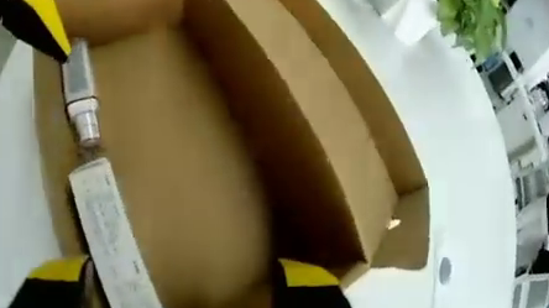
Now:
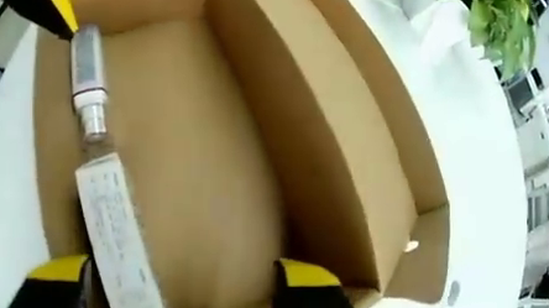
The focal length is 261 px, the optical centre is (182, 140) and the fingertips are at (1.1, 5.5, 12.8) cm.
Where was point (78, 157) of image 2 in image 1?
[74, 161]
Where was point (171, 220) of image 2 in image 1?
[161, 215]
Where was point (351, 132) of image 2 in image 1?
[328, 127]
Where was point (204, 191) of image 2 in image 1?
[192, 186]
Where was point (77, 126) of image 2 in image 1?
[72, 132]
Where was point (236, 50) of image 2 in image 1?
[216, 55]
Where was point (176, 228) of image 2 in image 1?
[166, 222]
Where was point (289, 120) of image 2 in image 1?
[269, 117]
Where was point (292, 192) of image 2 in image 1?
[275, 183]
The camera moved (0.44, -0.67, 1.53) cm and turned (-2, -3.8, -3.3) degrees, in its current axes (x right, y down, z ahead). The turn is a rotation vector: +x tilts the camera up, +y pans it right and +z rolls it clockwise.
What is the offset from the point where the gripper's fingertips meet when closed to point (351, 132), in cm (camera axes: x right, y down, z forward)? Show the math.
Match in image 1: (328, 127)
Lens distortion: too large to triangulate
Depth by eye ≈ 13.9 cm
Right of the camera ≈ 10.6 cm
Down from the camera ≈ -0.5 cm
Offset = (right, down, depth) - fingertips = (10.6, -0.5, 13.9) - (1.1, 5.5, 12.8) = (9.5, -6.0, 1.1) cm
Would the fingertips close on that exact spot? no
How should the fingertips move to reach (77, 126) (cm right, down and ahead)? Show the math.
Match in image 1: (72, 132)
Lens distortion: too large to triangulate
Depth by eye ≈ 19.8 cm
Right of the camera ≈ -8.5 cm
Down from the camera ≈ -1.1 cm
Offset = (right, down, depth) - fingertips = (-8.5, -1.1, 19.8) - (1.1, 5.5, 12.8) = (-9.6, -6.6, 7.0) cm
Would the fingertips close on that exact spot? no
